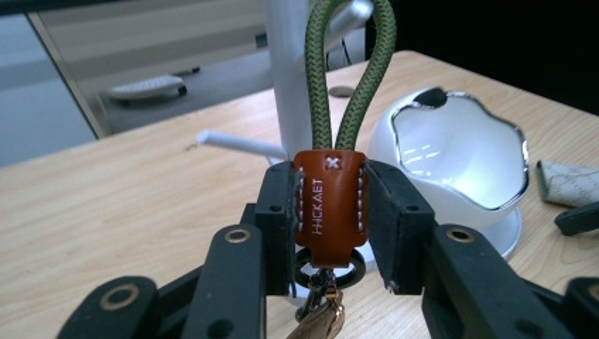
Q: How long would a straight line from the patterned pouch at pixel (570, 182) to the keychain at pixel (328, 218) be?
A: ~0.33 m.
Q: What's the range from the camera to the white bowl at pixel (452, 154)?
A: ~0.31 m.
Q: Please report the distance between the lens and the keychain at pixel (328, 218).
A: ~0.10 m.
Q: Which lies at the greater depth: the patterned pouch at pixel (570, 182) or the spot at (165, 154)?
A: The spot at (165, 154).
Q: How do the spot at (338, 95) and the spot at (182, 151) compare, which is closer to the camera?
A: The spot at (182, 151).
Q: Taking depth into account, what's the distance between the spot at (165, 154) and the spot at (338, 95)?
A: ~0.30 m.
